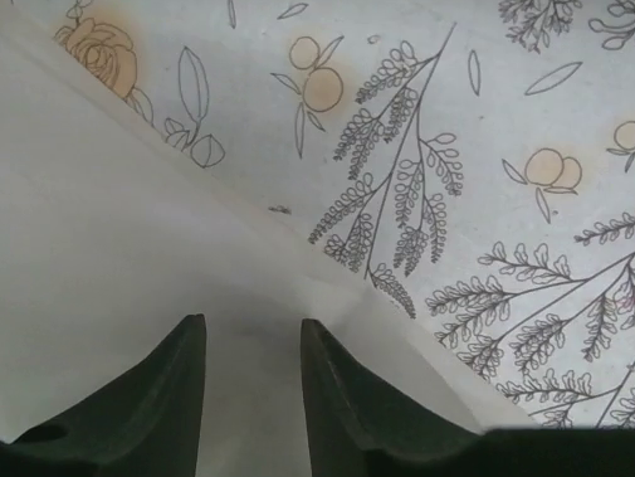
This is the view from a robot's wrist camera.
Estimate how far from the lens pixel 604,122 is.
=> 13.9 cm
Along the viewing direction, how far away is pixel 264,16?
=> 14.5 cm
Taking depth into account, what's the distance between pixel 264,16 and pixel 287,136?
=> 3.2 cm
